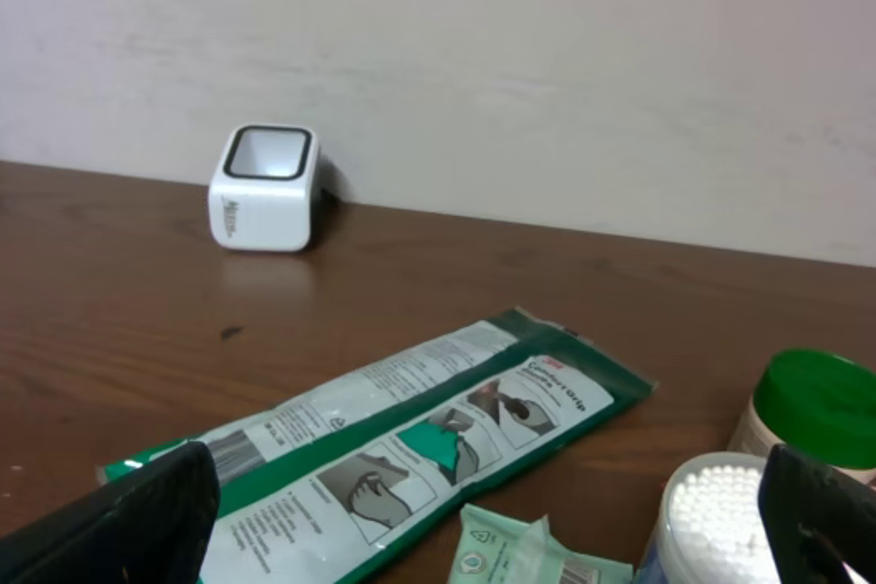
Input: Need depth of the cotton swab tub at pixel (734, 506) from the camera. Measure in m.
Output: 0.206 m
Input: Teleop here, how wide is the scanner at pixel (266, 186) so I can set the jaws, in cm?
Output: 9.3 cm
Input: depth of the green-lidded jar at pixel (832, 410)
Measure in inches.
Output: 10.1 in
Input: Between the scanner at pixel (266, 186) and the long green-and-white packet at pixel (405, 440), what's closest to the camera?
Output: the long green-and-white packet
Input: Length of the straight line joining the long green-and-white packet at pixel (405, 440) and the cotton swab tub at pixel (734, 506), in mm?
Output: 164 mm
